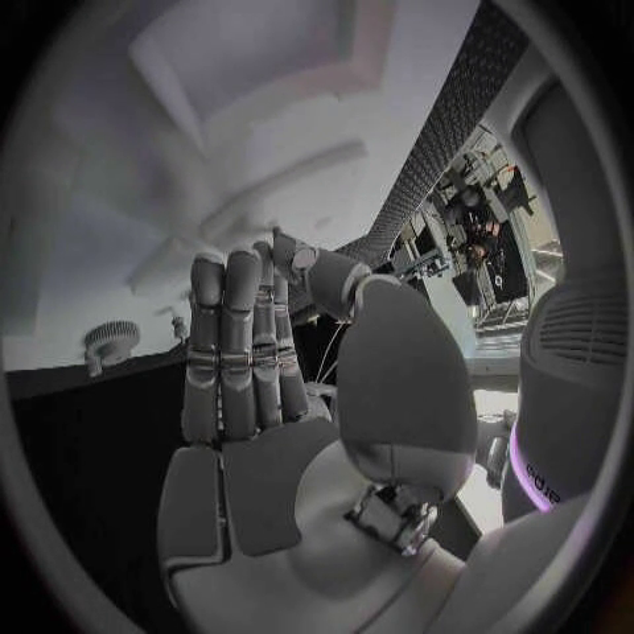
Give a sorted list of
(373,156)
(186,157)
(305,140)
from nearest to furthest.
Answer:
(186,157) < (305,140) < (373,156)

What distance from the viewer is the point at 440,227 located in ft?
6.904

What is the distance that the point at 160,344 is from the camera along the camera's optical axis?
8.26 inches

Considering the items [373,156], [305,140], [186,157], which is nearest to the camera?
[186,157]

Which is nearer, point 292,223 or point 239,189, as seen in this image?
point 239,189

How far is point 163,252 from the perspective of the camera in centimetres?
8.5

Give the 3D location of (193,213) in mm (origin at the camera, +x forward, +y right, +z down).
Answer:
(77, -65, -45)

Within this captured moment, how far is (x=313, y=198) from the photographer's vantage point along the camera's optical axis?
0.118 meters

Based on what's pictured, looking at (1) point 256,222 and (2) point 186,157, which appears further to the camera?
(1) point 256,222

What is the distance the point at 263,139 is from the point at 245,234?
6.2 centimetres

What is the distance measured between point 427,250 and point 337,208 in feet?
4.426

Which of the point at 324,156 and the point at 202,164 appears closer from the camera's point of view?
the point at 202,164

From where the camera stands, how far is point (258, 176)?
0.264 ft

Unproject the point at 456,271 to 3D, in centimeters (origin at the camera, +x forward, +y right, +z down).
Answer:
(229.5, 235.0, -58.4)

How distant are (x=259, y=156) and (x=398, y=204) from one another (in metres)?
0.198

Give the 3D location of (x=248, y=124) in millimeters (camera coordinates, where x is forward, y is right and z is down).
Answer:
(53, -26, -62)

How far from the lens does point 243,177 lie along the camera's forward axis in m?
0.077

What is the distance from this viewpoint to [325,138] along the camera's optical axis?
0.075 meters

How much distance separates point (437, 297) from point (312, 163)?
3.151 metres

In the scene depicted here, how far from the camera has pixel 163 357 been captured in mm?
287

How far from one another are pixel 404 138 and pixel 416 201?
6.22 inches

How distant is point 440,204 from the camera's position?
5.416 ft
